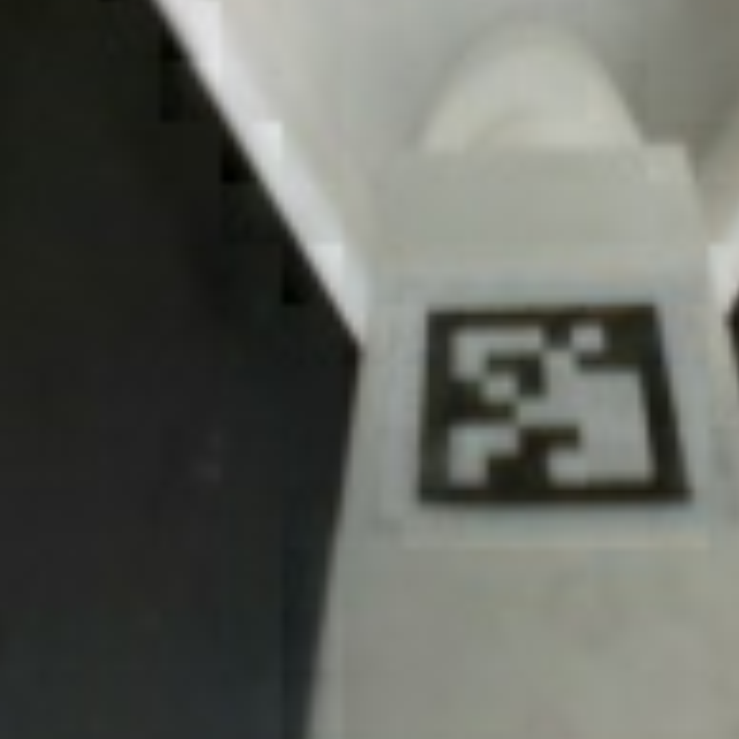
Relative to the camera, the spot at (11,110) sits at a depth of 17.1 centimetres.
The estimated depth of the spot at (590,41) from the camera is 16.0 centimetres.
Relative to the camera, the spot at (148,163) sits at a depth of 17.0 centimetres.
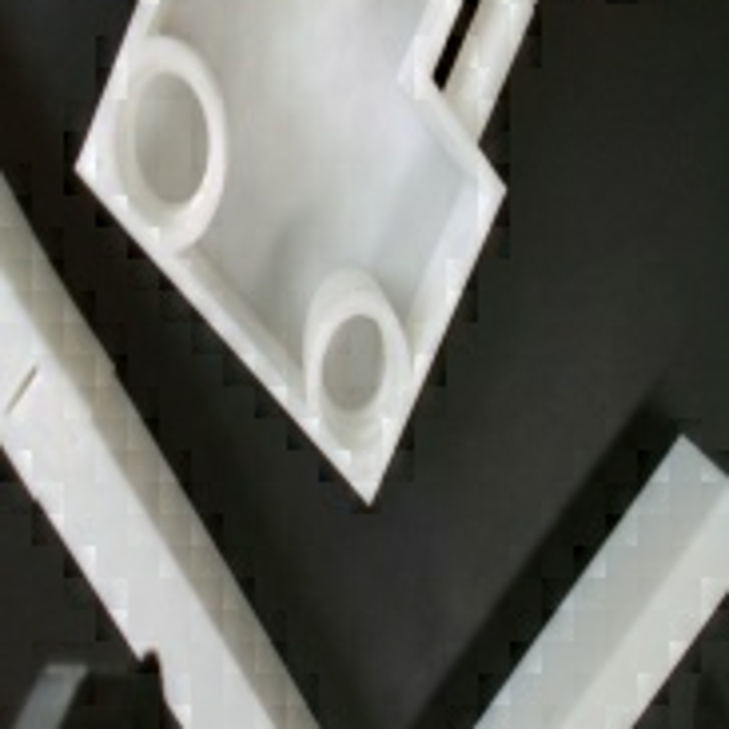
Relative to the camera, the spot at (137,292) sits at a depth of 20.9 centimetres.
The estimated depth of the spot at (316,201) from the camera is 21.2 centimetres.
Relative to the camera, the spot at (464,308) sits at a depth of 22.7 centimetres.
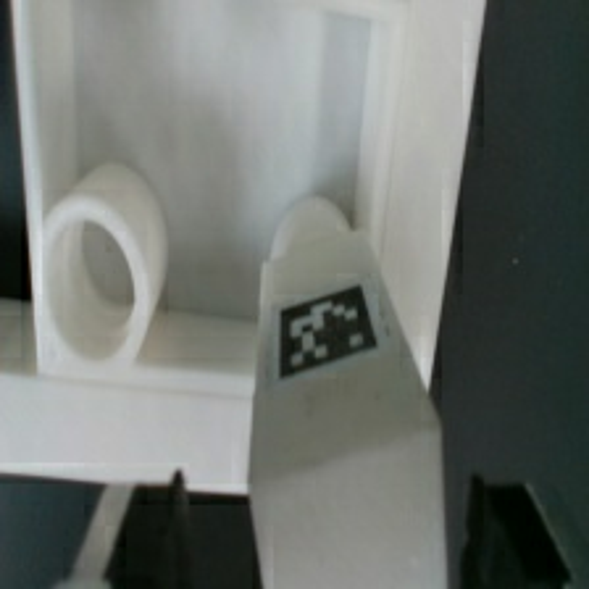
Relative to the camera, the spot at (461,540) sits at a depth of 18.7 centimetres.
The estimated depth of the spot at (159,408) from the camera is 13.1 centimetres.
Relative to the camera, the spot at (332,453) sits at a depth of 6.5 centimetres.
